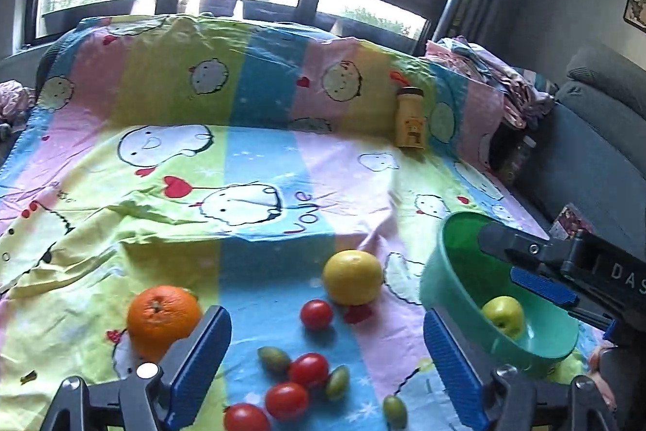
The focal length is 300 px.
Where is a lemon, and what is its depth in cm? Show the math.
Location: (353, 277)
Opposite edges: (323, 278), (382, 278)
Apparent span = 382 - 323 = 59 px
Actual span ≈ 5.6 cm
Distance = focal length · actual span / apparent span = 300 · 5.6 / 59 = 28.5 cm
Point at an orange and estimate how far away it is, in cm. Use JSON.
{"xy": [164, 314], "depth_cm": 18.0}
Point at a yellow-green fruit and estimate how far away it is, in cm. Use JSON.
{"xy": [503, 312], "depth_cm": 26.3}
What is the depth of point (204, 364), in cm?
8.6
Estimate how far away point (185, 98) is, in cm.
48.3
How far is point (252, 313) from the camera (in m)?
0.257
